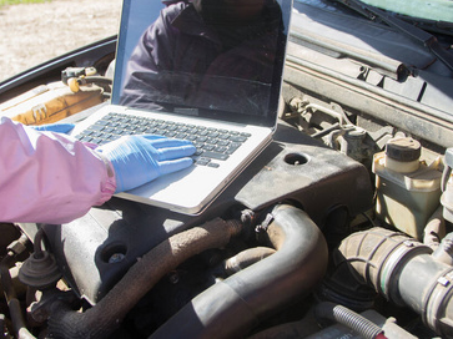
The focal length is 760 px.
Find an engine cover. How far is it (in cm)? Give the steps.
Pixel: (253, 191)
Edges: (56, 258), (358, 163)
Apparent size = √((358 - 56)² + (258 - 163)²) = 317 px
Physical size ≈ 49.9 cm
Distance = focal length · physical size / apparent size = 760 · 49.9 / 317 = 119.6 cm
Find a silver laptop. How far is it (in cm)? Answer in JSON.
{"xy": [197, 82], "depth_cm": 139.3}
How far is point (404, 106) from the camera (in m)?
1.318
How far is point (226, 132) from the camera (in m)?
1.333
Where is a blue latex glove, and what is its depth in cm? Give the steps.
Pixel: (145, 158)
Edges: (111, 163), (195, 150)
Apparent size = √((195 - 111)² + (163 - 150)²) = 85 px
Physical size ≈ 13.7 cm
Distance = focal length · physical size / apparent size = 760 · 13.7 / 85 = 122.5 cm
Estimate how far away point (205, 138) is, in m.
1.323
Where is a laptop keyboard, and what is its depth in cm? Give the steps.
Pixel: (194, 133)
Edges: (84, 130), (240, 145)
Apparent size = √((240 - 84)² + (145 - 130)²) = 157 px
Physical size ≈ 27.8 cm
Distance = focal length · physical size / apparent size = 760 · 27.8 / 157 = 134.6 cm
